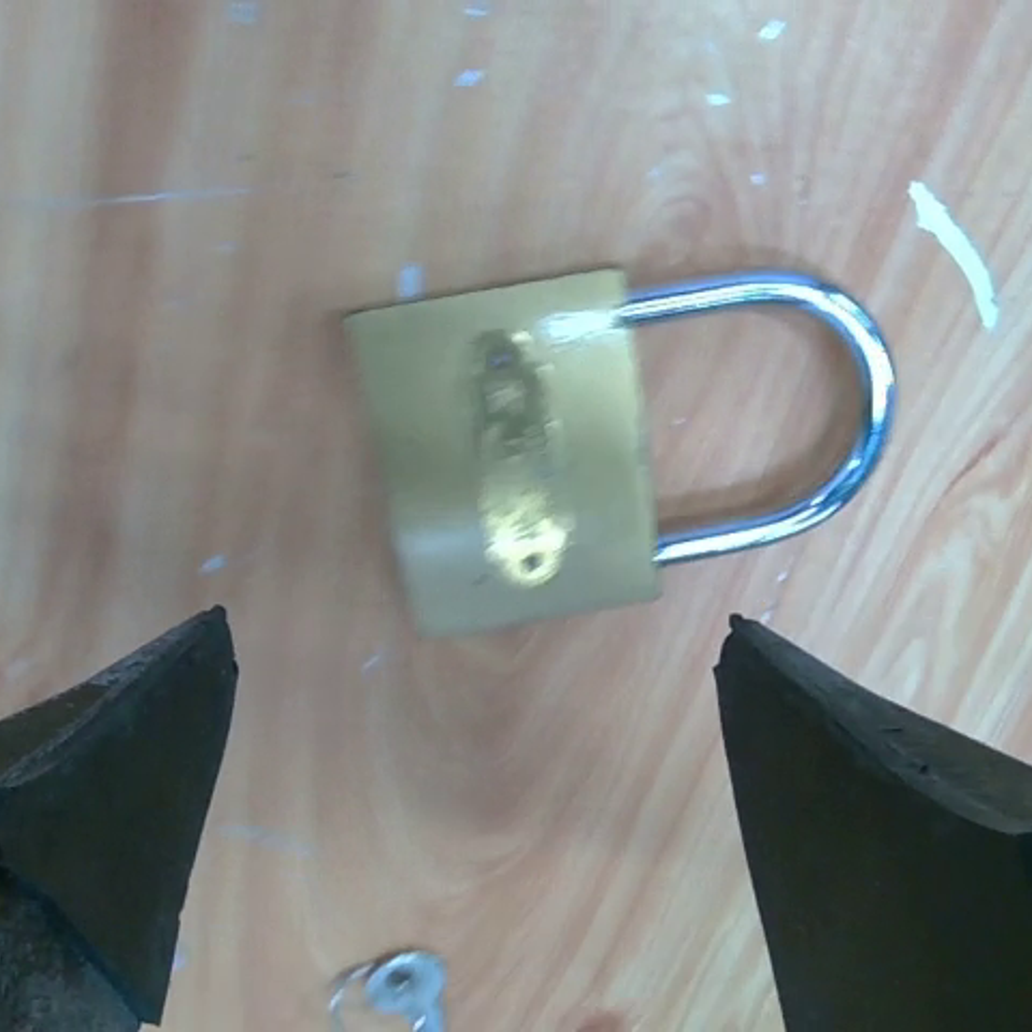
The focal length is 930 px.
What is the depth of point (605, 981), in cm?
24.0
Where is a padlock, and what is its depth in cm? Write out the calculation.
Pixel: (497, 366)
Endpoints: (384, 478), (893, 384)
Span in pixels = √((893 − 384)² + (478 − 384)²) = 518 px
Physical span ≈ 10.0 cm
Depth = focal length × physical span / span in pixels = 930 × 10.0 / 518 = 18.0 cm
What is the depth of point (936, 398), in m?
0.190
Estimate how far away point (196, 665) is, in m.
0.127
